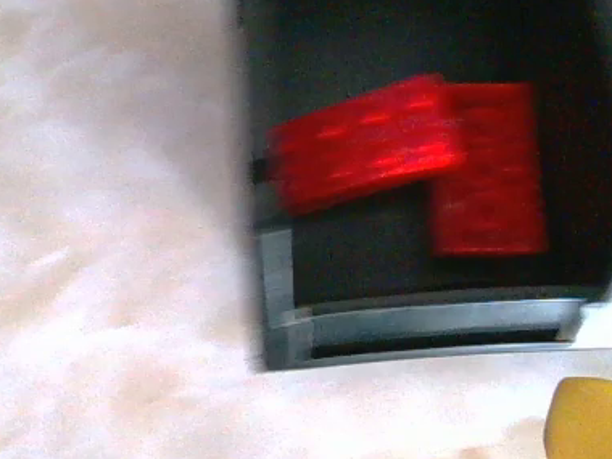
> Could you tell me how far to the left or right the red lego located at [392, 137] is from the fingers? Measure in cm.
Right: 5.5 centimetres
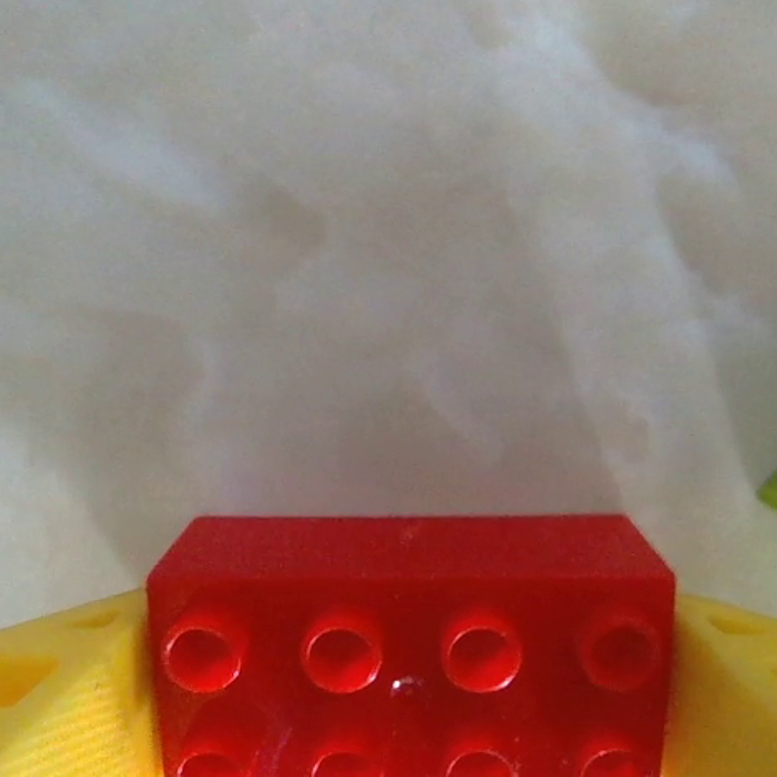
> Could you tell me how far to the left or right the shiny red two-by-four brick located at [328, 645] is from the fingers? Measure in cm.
Left: 1.0 centimetres
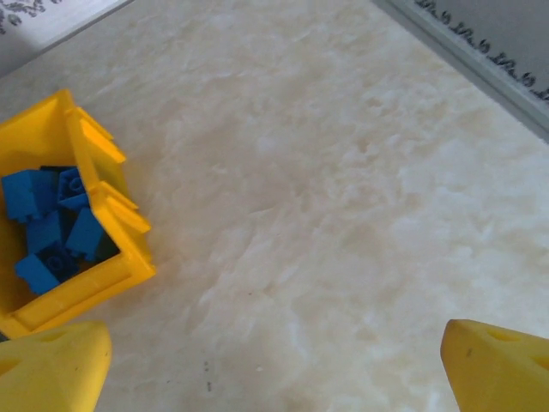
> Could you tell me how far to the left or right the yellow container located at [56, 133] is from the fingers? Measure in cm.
Left: 20.7 centimetres
